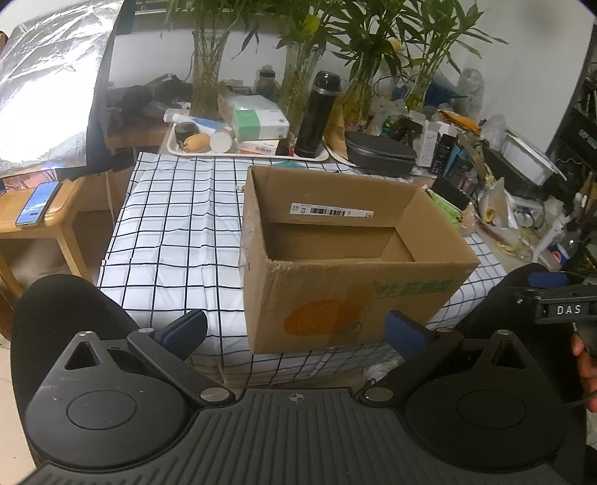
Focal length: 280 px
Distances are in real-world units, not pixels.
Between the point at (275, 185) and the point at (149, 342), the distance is 28 cm.
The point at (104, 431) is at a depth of 4 cm.
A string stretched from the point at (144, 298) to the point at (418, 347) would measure 34 cm.
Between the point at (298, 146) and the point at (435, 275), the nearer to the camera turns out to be the point at (435, 275).
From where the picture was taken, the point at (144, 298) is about 33 cm away.
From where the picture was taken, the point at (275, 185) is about 34 cm away.
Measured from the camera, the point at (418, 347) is 10 cm away.
